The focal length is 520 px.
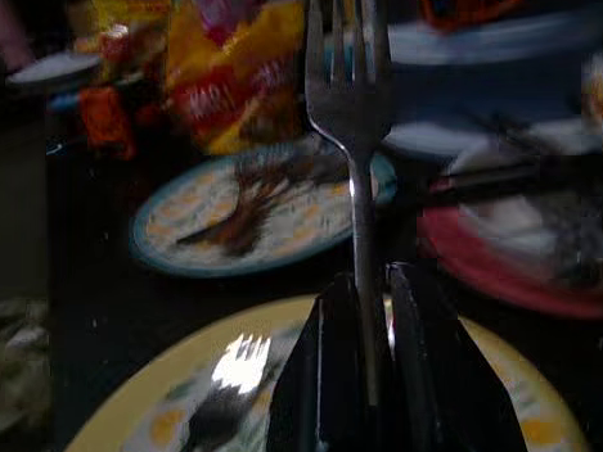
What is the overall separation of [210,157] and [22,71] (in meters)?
0.558

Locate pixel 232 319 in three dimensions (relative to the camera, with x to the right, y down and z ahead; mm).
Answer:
(-40, 53, 303)

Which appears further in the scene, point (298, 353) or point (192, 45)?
point (192, 45)

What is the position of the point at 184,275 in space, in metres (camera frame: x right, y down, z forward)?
(-0.081, 0.034, 0.369)

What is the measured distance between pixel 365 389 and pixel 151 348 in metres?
0.279

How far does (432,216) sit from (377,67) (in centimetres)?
19.4

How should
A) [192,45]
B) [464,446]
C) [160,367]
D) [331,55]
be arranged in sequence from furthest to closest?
[192,45]
[160,367]
[331,55]
[464,446]

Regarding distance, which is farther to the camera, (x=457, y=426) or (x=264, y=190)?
(x=264, y=190)

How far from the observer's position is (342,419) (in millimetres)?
68

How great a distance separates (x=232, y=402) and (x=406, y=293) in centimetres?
19.1

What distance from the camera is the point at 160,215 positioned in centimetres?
44.6

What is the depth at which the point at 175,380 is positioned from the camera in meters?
0.276

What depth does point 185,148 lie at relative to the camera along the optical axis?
61.0 cm

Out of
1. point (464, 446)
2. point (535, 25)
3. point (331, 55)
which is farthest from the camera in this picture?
point (535, 25)

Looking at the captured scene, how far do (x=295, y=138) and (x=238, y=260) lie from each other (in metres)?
0.223

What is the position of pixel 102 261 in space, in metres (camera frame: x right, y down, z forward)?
(-0.161, 0.028, 0.433)

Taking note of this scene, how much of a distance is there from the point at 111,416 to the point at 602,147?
0.342 meters

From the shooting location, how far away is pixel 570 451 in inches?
7.72

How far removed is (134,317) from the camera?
360 mm

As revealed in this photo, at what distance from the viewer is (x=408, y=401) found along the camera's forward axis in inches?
2.99

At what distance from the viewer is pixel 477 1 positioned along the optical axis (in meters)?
0.394

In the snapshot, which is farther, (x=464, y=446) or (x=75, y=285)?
(x=75, y=285)

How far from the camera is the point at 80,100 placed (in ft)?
1.926
